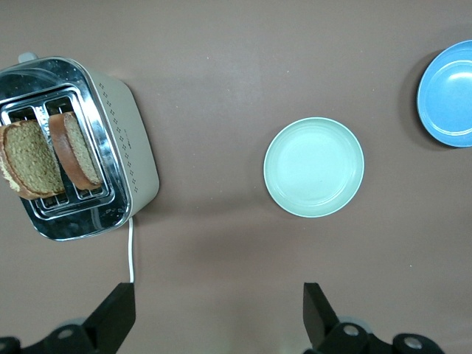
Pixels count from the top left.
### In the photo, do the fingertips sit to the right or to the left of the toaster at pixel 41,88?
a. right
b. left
a

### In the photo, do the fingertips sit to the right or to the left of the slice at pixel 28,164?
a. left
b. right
b

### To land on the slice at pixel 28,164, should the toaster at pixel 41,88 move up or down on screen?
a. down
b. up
a

